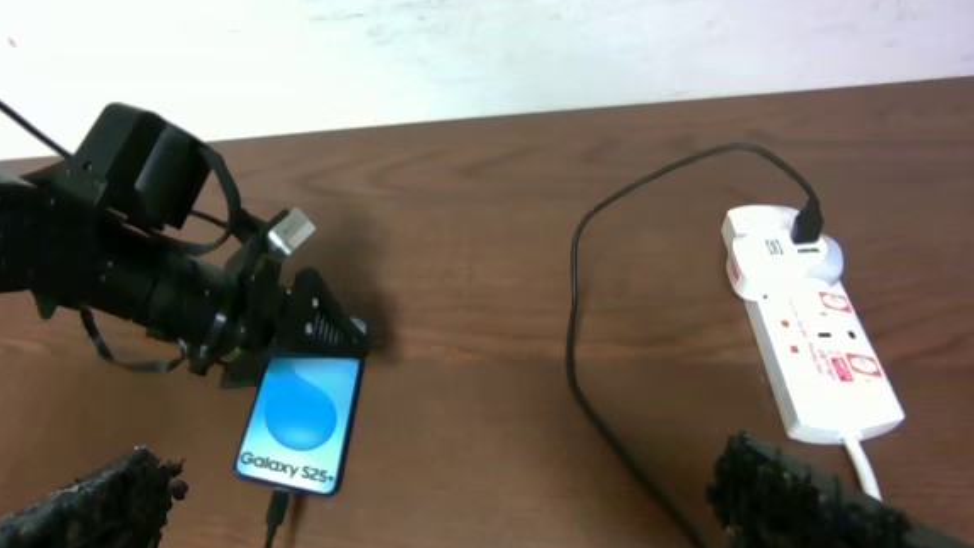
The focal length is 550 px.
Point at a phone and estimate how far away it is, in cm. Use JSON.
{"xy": [292, 448], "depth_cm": 41.3}
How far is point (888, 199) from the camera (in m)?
0.474
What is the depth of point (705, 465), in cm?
36.4
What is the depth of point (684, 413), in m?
0.390
